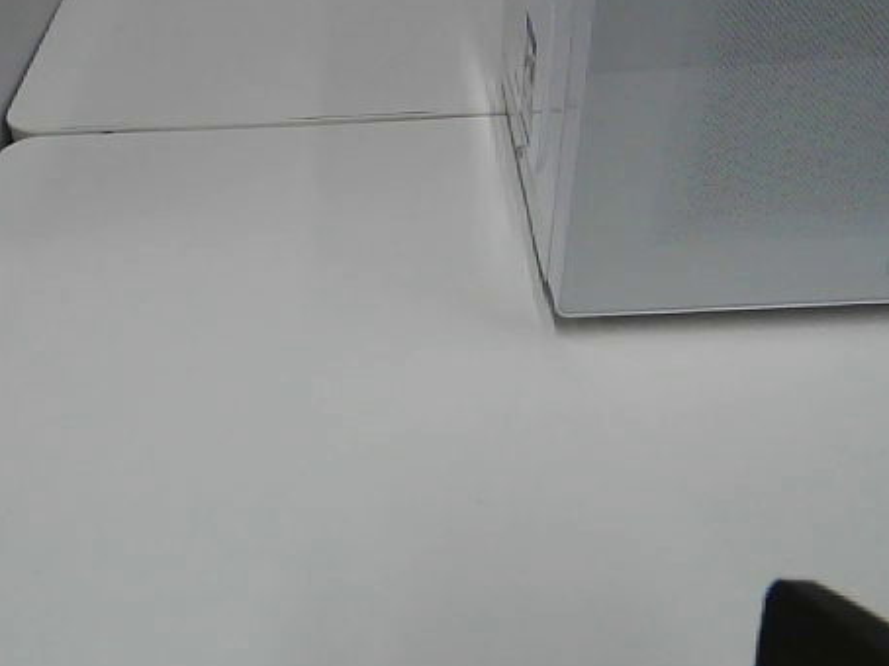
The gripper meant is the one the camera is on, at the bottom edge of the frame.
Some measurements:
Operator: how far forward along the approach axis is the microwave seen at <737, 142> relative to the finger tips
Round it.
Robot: Moving straight along its axis, the tool tip reaches the level of the microwave seen at <737, 142> after 36 centimetres.
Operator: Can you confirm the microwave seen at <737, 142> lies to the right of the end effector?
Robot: yes
